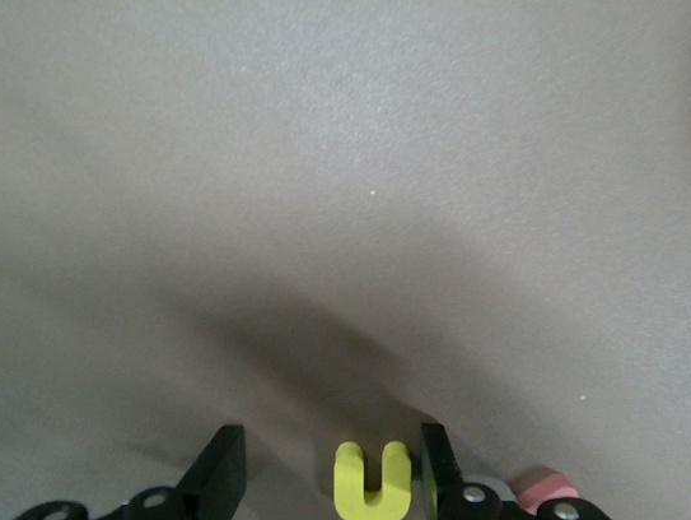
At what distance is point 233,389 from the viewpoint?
0.150 m

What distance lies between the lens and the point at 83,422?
0.499ft

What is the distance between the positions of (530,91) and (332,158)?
5.8cm

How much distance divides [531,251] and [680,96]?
0.197ft

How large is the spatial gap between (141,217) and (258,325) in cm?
4.6

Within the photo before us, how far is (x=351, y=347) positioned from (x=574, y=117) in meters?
0.092

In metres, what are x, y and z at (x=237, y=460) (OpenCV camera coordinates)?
(-0.033, 0.061, 0.150)

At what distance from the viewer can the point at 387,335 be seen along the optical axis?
0.147m

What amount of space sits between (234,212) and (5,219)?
6.6 cm

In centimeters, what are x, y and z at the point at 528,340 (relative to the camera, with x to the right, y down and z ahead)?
(5.5, 2.4, 14.7)

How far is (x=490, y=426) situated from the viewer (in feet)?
0.495

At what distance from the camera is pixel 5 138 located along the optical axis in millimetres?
140

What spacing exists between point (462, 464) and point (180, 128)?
131 millimetres

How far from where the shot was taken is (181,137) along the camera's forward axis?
13.9 centimetres

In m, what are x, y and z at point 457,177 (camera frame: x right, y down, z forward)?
(0.032, -0.023, 0.140)

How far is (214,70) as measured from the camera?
0.137 meters

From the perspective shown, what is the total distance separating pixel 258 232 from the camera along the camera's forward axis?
0.143 metres

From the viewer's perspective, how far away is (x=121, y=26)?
0.444 ft
